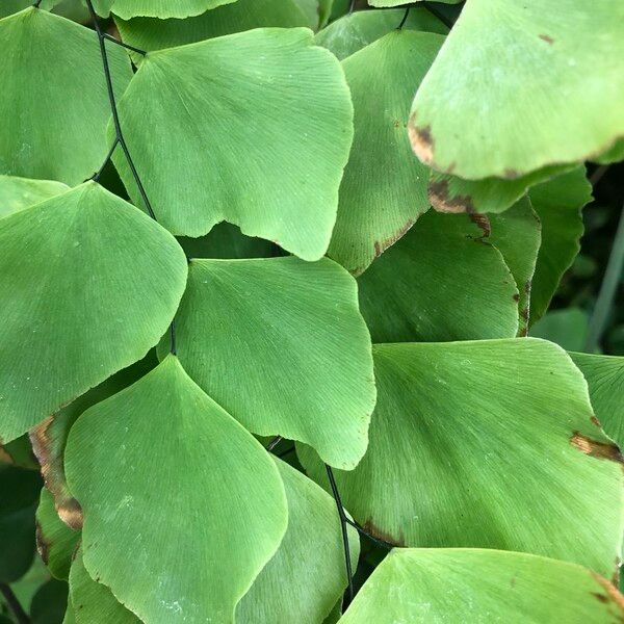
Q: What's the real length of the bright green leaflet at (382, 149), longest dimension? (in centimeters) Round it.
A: Around 5 cm long.
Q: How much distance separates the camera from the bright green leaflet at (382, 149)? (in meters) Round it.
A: About 0.24 m.
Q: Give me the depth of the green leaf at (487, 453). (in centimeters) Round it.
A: That's 23 cm.
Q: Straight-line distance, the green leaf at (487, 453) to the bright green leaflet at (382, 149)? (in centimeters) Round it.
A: 6 cm or so.
